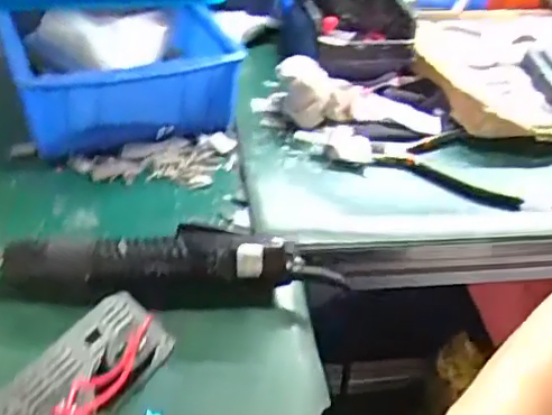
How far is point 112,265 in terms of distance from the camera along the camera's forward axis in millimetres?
459

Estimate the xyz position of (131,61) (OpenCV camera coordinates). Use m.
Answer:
(-0.152, -0.155, 0.696)

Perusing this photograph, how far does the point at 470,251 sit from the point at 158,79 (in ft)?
1.005

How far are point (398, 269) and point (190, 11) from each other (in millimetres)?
342

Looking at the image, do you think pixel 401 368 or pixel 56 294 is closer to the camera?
pixel 56 294

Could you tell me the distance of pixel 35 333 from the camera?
447 millimetres

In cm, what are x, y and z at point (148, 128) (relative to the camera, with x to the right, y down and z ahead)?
(-11.8, -7.3, 60.8)

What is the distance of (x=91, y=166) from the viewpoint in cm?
58.5

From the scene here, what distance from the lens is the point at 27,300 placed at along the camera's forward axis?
0.456 meters

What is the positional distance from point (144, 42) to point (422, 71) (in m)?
0.303

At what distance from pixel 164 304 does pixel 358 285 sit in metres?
0.186

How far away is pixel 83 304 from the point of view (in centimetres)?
45.9

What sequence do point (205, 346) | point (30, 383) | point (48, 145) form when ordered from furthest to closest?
point (48, 145) > point (205, 346) > point (30, 383)

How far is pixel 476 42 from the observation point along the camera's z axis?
0.795 metres

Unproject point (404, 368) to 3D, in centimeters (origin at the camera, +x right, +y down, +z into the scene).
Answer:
(23.4, 29.3, 120.2)

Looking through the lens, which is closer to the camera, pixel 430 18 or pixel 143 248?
pixel 143 248

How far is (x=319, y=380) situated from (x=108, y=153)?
315 mm

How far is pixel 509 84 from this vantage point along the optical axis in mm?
711

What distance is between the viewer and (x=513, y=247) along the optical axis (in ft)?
1.850

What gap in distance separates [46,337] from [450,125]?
0.436m

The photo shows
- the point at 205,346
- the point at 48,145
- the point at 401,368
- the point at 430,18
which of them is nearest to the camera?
the point at 205,346

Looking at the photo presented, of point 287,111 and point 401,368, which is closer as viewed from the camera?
point 287,111

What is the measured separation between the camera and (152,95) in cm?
57.7
